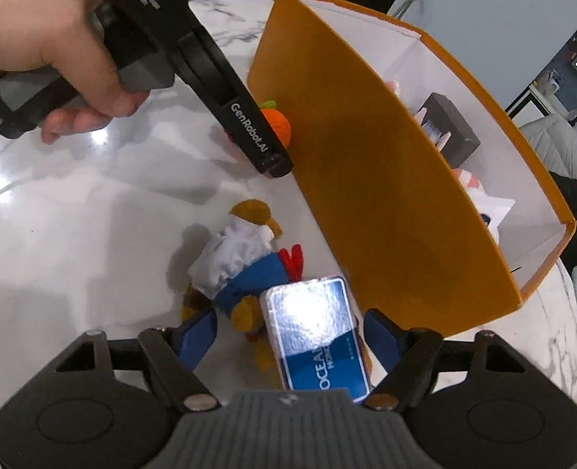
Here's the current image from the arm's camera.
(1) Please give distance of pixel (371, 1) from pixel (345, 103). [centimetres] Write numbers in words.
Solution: Three hundred thirty-two centimetres
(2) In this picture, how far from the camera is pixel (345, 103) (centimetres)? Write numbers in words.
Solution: Eighteen centimetres
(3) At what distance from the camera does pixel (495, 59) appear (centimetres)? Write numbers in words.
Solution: One hundred nineteen centimetres
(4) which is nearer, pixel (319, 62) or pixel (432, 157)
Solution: Pixel (432, 157)
